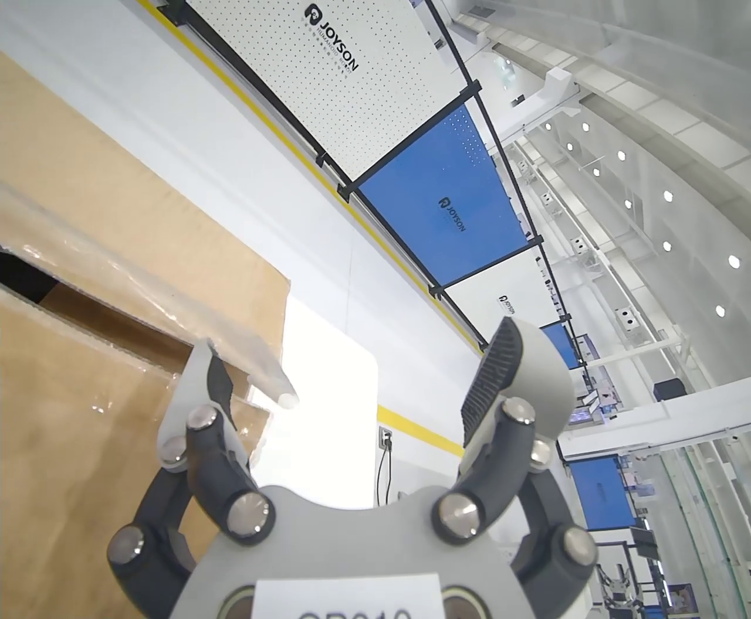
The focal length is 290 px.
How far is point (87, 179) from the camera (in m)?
0.15
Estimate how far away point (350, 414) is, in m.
0.49
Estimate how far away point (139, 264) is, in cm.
15.2
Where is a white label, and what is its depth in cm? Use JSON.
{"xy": [387, 596], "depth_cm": 4.6}
